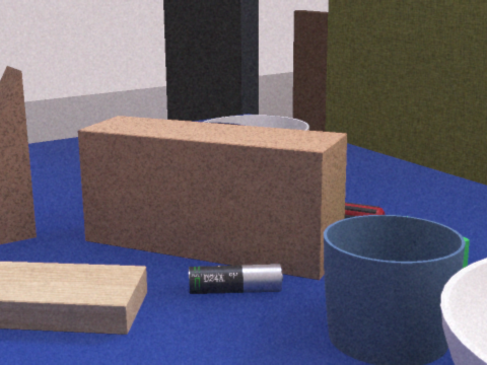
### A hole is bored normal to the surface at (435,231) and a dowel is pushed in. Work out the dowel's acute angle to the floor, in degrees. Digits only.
1

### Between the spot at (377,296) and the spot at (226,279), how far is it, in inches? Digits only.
5.6

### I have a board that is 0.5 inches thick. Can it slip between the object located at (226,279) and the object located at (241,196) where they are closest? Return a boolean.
True

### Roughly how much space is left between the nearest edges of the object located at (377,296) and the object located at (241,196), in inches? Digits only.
2.2

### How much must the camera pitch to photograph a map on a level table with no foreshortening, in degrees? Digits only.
74

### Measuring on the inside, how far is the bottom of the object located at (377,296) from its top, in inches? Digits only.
2.5

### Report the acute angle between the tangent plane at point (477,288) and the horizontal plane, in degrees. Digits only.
74

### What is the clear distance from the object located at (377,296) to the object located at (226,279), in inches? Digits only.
2.1

